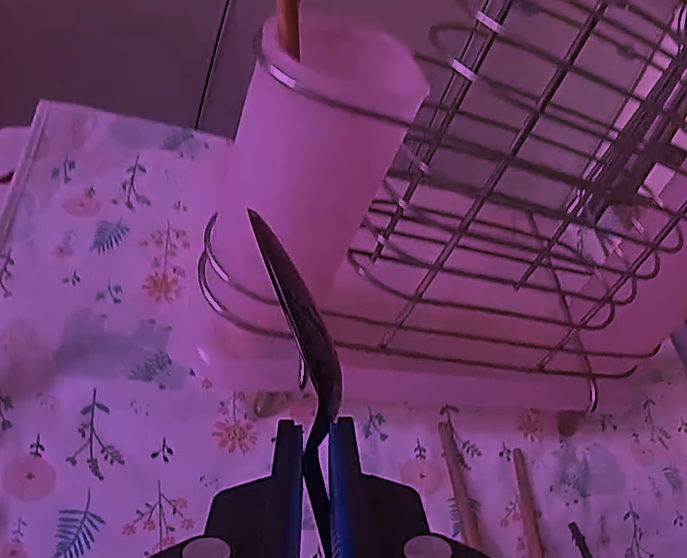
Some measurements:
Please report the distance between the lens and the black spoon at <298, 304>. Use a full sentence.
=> The distance from the camera to the black spoon at <298, 304> comes out to 0.134 metres.
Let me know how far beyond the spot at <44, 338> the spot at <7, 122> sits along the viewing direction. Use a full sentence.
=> The spot at <7, 122> is farther from the camera than the spot at <44, 338> by 0.601 metres.
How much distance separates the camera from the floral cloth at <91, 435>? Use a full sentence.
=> Seen from the camera, the floral cloth at <91, 435> lies at a depth of 0.237 metres.
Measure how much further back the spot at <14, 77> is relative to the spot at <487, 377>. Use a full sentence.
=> Compared with the spot at <487, 377>, the spot at <14, 77> is farther from the lens by 0.502 metres.
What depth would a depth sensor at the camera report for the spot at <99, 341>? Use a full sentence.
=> The spot at <99, 341> is at a depth of 0.265 metres.
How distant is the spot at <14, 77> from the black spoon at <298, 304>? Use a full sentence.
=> distance from the black spoon at <298, 304> to the spot at <14, 77> is roughly 0.898 metres
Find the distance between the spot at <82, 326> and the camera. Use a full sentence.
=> The distance between the lens and the spot at <82, 326> is 0.265 metres.
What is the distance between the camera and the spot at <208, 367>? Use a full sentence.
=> Relative to the camera, the spot at <208, 367> sits at a depth of 0.257 metres.
